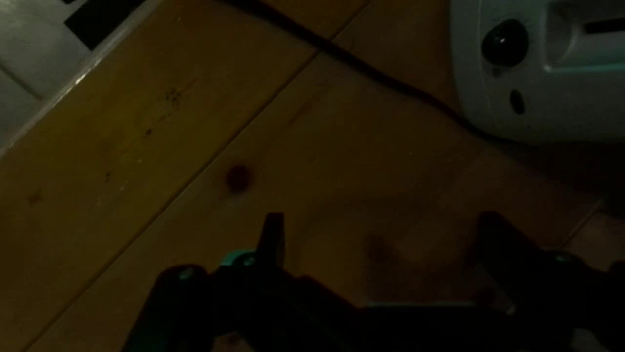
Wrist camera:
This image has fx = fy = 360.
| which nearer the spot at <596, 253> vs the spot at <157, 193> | spot at <157, 193> |
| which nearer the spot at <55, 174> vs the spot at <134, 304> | spot at <55, 174> |
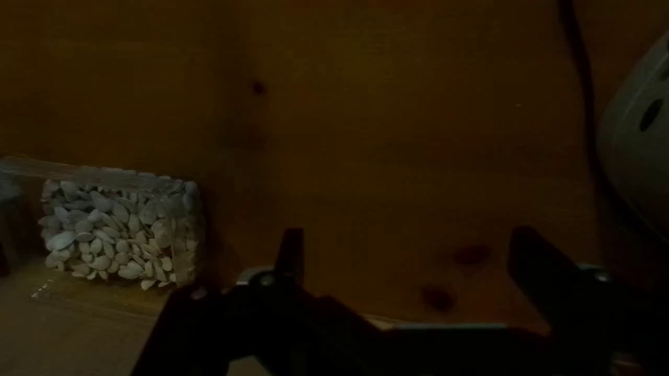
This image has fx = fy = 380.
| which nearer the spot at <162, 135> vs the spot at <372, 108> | spot at <372, 108> |
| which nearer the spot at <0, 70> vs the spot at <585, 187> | spot at <585, 187> |
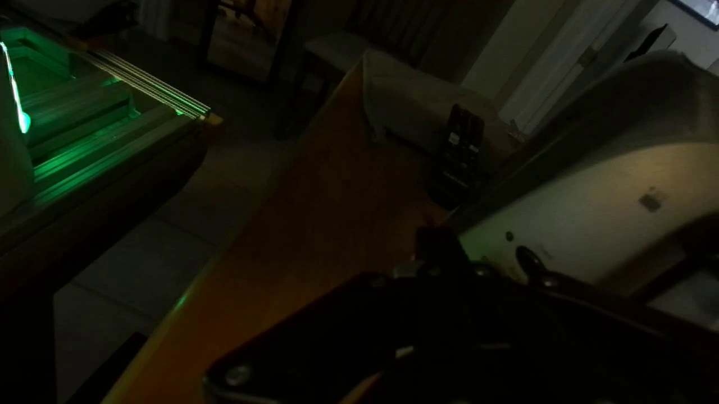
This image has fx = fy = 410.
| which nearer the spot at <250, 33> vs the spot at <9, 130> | spot at <9, 130> |
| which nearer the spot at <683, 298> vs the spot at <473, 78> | spot at <683, 298> |
